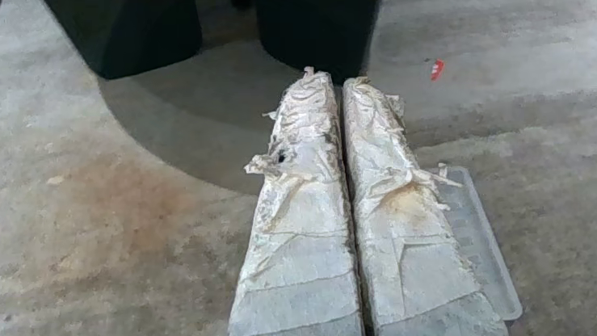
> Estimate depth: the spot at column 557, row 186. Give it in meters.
I'd say 0.888 m.
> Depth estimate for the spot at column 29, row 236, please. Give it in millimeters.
Close to 863 mm.
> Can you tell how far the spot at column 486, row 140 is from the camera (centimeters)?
Depth: 95.5 cm.
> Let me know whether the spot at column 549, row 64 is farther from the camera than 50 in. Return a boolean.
false
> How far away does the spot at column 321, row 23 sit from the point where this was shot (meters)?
0.938 m or so.
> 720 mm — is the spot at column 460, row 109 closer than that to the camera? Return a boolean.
false
